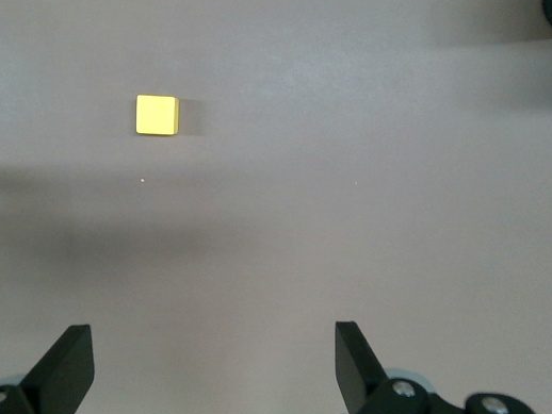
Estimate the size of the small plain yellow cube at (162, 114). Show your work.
Physical size ≈ 5.5 cm
Edge pixels: (136, 114), (178, 114)
Apparent size = 178 - 136 = 42 px
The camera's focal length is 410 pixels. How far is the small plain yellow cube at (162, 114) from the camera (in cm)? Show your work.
Depth = focal length · physical size / apparent size = 410 · 5.5 / 42 = 53.7 cm
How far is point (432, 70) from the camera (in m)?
0.568
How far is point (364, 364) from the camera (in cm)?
11.9
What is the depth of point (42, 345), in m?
0.644
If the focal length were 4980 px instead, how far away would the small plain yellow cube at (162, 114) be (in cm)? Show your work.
Depth = focal length · physical size / apparent size = 4980 · 5.5 / 42 = 652.1 cm
